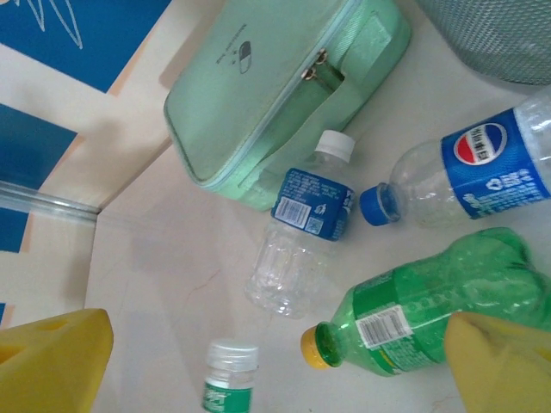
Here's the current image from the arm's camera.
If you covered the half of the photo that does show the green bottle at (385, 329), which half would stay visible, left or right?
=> left
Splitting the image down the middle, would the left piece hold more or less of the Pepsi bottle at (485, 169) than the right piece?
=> less
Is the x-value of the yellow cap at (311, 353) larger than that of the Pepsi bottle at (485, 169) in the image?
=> no
